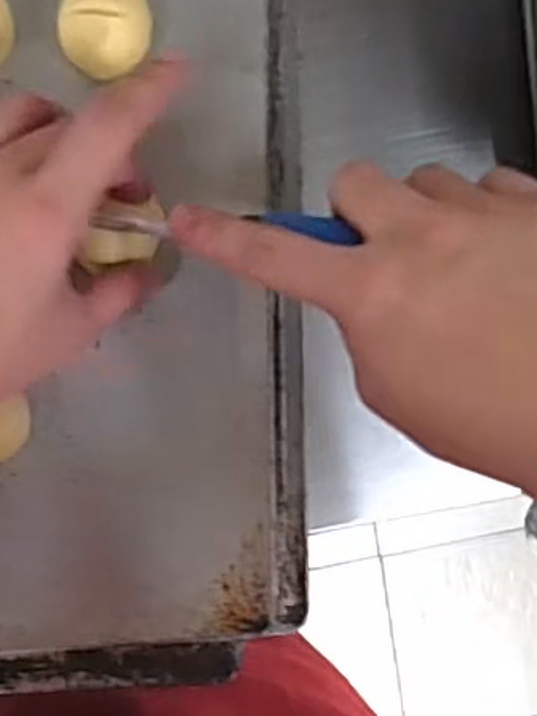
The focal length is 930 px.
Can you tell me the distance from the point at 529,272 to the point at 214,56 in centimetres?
19.7

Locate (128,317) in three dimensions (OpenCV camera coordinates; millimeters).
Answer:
(-66, -18, 441)

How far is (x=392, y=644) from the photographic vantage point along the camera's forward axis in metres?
1.42

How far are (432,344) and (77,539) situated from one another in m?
0.20

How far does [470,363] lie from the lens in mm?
328

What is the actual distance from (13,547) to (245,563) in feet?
0.37

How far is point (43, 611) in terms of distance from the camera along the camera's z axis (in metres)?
0.43

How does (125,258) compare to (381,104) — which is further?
(381,104)

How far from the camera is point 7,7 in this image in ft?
1.37

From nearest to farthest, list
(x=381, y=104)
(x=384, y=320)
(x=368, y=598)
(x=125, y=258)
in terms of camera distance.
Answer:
1. (x=384, y=320)
2. (x=125, y=258)
3. (x=381, y=104)
4. (x=368, y=598)

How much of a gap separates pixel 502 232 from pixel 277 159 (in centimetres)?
16.2

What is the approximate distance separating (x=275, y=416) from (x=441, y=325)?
14.4 cm

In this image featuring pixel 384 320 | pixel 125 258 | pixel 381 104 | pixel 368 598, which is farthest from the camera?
pixel 368 598

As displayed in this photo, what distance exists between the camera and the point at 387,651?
1415mm

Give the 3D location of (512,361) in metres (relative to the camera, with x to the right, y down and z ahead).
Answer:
(0.078, 0.003, 0.322)

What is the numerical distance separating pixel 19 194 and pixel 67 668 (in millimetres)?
229

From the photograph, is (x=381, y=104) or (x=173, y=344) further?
(x=381, y=104)

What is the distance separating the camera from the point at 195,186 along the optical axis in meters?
0.45

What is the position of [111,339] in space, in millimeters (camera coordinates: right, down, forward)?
(-75, -8, 440)

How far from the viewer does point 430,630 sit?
1428 mm

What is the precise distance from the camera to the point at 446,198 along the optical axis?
1.177 feet

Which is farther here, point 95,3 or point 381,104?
point 381,104

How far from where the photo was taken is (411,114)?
20.73 inches
